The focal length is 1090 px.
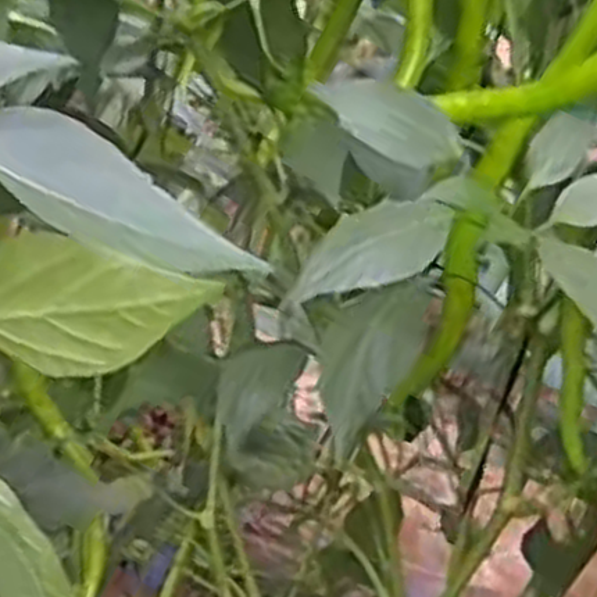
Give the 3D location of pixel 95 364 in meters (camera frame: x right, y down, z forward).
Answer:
(-0.042, 0.014, 0.226)

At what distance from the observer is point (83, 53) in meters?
0.43

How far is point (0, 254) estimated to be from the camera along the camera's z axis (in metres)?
0.23

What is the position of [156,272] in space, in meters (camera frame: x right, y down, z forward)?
(-0.028, -0.005, 0.213)

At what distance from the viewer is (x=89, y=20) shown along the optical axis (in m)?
0.43

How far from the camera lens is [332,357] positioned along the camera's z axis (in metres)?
0.42

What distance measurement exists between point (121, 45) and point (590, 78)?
0.786ft

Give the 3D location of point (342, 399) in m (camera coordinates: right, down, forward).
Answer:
(0.016, 0.038, 0.411)

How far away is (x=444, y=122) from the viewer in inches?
14.40

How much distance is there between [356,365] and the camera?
41.2 cm

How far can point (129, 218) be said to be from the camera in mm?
238

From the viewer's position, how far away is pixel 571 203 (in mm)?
362

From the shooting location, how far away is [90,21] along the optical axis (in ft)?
1.41

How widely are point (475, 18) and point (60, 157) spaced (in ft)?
0.97
